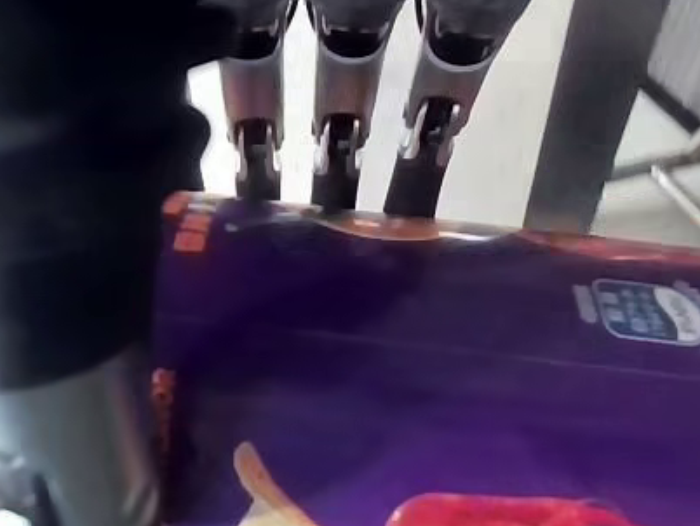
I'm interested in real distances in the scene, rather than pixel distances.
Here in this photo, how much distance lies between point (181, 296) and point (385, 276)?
0.04 metres

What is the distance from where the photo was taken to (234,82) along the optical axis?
122 mm

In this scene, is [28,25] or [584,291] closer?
[28,25]

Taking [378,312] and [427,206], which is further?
[427,206]

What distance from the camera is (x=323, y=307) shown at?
9.2 centimetres

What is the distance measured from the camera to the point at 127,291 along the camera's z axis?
0.190ft

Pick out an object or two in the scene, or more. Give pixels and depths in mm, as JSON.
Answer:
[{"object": "purple can", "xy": [498, 387], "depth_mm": 91}]

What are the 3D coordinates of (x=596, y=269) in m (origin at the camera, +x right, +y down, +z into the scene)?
(0.046, 0.001, 0.109)

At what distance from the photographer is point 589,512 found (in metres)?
0.09

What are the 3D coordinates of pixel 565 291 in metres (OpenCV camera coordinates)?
(0.038, 0.005, 0.103)

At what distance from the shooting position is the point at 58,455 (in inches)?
2.43

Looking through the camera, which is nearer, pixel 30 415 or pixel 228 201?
pixel 30 415

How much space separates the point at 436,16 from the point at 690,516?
3.76 inches

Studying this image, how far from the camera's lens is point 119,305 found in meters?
0.06

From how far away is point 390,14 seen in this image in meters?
0.11

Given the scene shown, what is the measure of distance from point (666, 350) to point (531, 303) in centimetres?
2.2

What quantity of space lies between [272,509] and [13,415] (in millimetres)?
47

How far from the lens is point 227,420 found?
0.279ft
